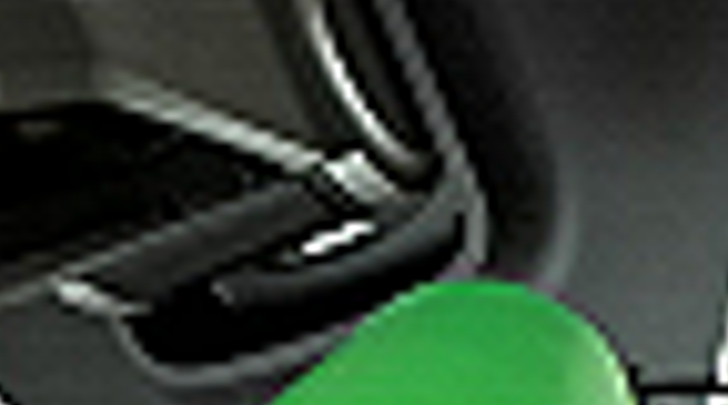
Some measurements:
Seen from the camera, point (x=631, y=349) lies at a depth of 38.4 centimetres.
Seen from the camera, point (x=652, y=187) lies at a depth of 37.2 centimetres.
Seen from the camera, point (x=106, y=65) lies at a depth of 28.4 centimetres.
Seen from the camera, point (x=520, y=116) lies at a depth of 39.1 centimetres.
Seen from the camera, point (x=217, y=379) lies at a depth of 45.6 centimetres.
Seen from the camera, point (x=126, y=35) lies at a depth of 29.4 centimetres.
